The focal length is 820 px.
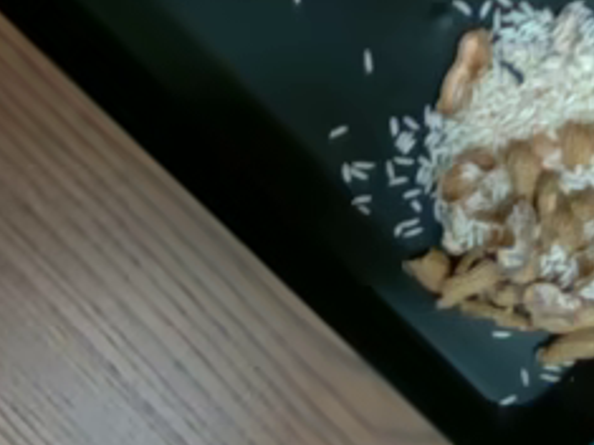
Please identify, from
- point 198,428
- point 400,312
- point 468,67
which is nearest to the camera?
point 468,67

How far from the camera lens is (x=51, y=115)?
0.31 meters

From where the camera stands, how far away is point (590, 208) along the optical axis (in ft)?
0.85

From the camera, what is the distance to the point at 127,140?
1.006ft

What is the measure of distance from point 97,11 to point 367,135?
3.85 inches

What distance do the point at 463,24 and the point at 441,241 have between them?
7.4 centimetres

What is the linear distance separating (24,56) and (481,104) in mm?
157

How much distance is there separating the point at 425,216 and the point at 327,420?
0.09 metres

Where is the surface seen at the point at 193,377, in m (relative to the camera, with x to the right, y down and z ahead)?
(-0.038, 0.059, 0.318)

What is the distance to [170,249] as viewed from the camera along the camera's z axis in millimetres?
311

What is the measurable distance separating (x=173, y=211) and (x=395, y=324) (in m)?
0.09

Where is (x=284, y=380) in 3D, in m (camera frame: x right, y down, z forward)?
(-0.004, 0.060, 0.312)

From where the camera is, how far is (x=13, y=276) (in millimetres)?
323

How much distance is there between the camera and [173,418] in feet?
1.06

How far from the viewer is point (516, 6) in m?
0.27

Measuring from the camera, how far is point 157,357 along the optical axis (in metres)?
0.32

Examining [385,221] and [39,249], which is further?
[39,249]

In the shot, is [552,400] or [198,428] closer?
[552,400]

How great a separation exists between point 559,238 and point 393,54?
0.08 metres

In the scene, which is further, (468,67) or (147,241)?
(147,241)

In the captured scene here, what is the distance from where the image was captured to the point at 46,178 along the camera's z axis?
314mm

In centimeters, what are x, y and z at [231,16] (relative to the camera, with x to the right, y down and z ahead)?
(-2.0, -6.8, 28.9)

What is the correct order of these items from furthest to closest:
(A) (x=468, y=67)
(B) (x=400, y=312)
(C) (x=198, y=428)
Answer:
(C) (x=198, y=428) → (B) (x=400, y=312) → (A) (x=468, y=67)
